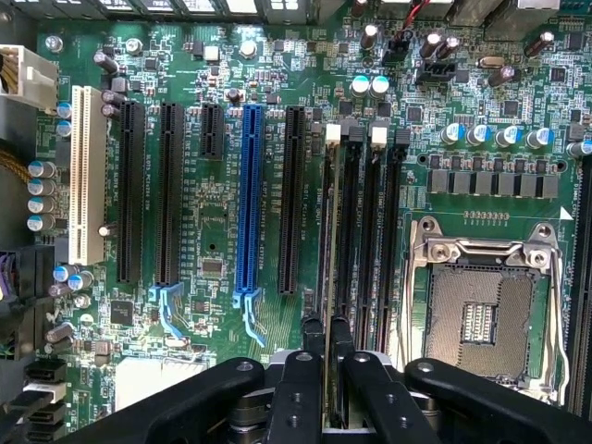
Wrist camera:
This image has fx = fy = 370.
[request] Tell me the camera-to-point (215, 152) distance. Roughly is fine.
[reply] Approx. 18 cm.
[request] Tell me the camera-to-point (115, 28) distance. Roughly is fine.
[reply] Approx. 18 cm.
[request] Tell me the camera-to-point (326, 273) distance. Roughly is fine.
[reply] Approx. 18 cm.
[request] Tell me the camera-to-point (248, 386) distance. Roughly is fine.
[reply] Approx. 10 cm.
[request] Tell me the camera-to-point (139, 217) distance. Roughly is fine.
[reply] Approx. 18 cm.
